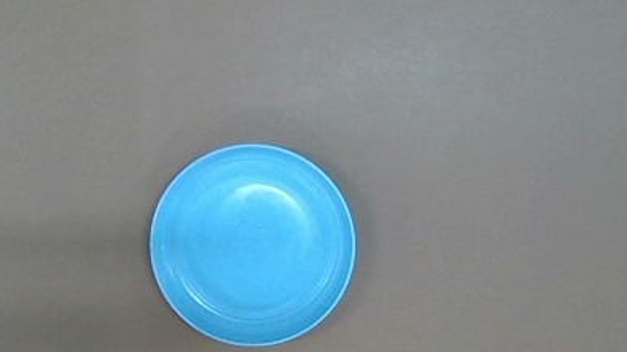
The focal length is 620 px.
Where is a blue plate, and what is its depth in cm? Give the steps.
Pixel: (253, 232)
Edges: (151, 245), (354, 245)
Size in the image = 354 - 151 = 203 px
Real size ≈ 19.6 cm
Depth = focal length * real size / size in the image = 620 * 19.6 / 203 = 59.9 cm
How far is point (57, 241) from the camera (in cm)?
62.4
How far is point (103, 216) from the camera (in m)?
0.619
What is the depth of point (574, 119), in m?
0.601
